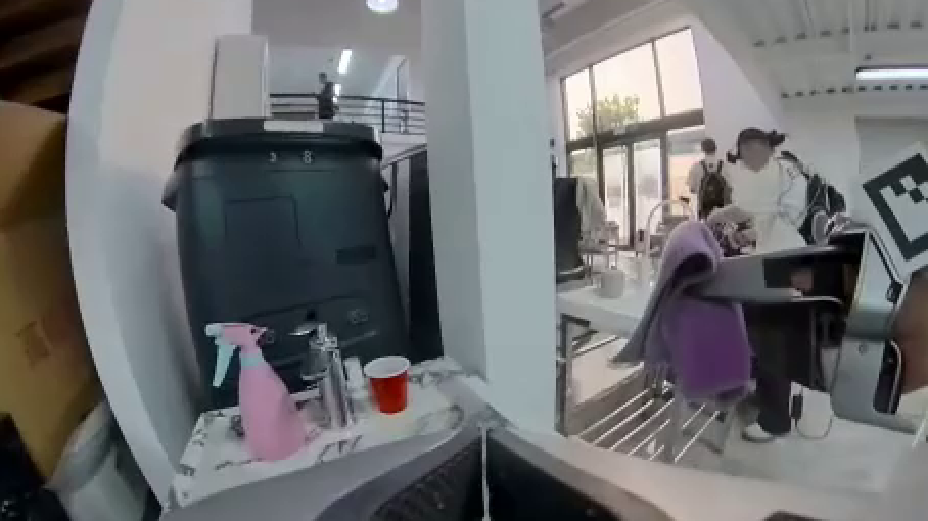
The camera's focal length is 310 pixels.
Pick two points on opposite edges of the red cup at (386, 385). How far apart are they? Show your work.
Actual size ≈ 9.2 cm
Endpoints: (386, 356), (386, 413)
Size in pixels = 413 − 356 = 57 px
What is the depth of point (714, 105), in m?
3.563
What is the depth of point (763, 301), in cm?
15.4
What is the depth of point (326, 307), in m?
0.691
